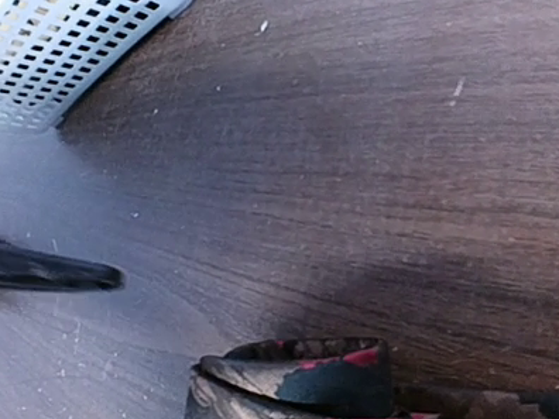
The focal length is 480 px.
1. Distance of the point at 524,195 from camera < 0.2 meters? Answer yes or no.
yes
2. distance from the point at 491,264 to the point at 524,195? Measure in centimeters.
about 2.1 centimeters
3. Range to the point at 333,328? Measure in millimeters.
about 148 millimeters
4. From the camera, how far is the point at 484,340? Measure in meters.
about 0.116 meters
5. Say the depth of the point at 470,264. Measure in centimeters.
about 12.4 centimeters
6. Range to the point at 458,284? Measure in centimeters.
about 12.5 centimeters
